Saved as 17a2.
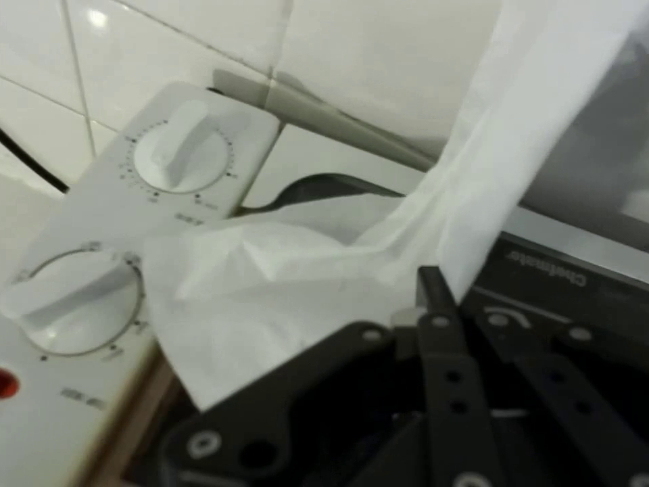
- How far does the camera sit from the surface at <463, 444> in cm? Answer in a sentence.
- Looking through the camera, the surface at <463, 444> is about 7.6 cm away.
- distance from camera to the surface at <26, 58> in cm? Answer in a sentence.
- The camera depth at the surface at <26, 58> is 31.2 cm.
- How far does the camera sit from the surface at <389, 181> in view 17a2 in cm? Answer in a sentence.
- The surface at <389, 181> in view 17a2 appears at a camera distance of 24.0 cm.
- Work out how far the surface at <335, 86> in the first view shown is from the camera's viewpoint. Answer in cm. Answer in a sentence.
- From where the picture was taken, the surface at <335, 86> in the first view shown is about 24.4 cm away.
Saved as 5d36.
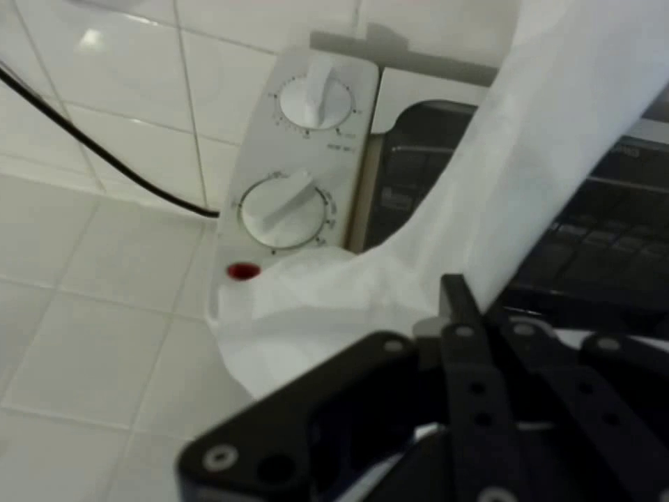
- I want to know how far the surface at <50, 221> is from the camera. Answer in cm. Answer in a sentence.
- Along the camera's viewing axis, the surface at <50, 221> is 54.6 cm out.
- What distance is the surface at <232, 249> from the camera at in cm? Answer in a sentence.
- The distance from the camera to the surface at <232, 249> is 24.5 cm.
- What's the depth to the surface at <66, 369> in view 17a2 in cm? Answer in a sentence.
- From where the picture was taken, the surface at <66, 369> in view 17a2 is about 17.2 cm away.
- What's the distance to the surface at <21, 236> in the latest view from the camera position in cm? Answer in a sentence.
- The surface at <21, 236> in the latest view has a depth from the camera of 53.6 cm.
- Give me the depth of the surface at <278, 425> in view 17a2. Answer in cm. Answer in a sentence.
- The camera's distance to the surface at <278, 425> in view 17a2 comes out to 9.1 cm.
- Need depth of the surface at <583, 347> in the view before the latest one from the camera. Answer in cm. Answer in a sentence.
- The surface at <583, 347> in the view before the latest one sits 11.1 cm from the camera.
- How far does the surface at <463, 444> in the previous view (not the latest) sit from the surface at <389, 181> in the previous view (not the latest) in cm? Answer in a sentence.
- The direct distance between the surface at <389, 181> in the previous view (not the latest) and the surface at <463, 444> in the previous view (not the latest) works out to 17.6 cm.
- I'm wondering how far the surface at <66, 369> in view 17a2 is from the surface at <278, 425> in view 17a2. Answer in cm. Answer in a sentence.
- As the crow flies, the surface at <278, 425> in view 17a2 to the surface at <66, 369> in view 17a2 is 11.2 cm.
